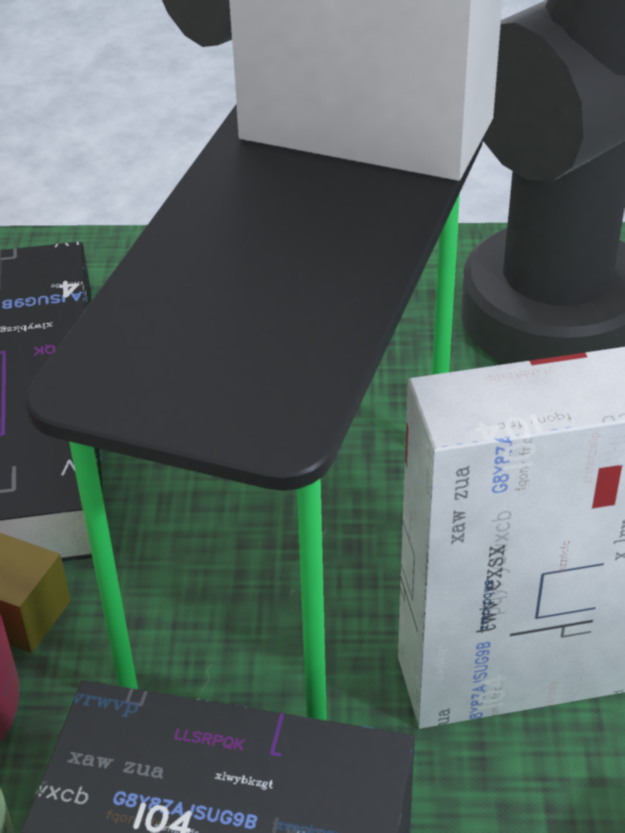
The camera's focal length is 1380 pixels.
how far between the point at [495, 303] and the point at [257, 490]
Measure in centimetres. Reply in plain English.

Around 16.7 cm.

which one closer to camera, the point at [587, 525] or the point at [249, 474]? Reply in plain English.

That would be the point at [249, 474].

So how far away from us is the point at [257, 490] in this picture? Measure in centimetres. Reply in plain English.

Depth: 69.6 cm.

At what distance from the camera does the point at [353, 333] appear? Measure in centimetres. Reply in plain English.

The point at [353, 333] sits about 48.5 cm away.

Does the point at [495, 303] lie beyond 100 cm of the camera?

No

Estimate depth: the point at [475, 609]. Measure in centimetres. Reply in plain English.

Estimated at 54.1 cm.

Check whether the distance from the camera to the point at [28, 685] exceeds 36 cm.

Yes

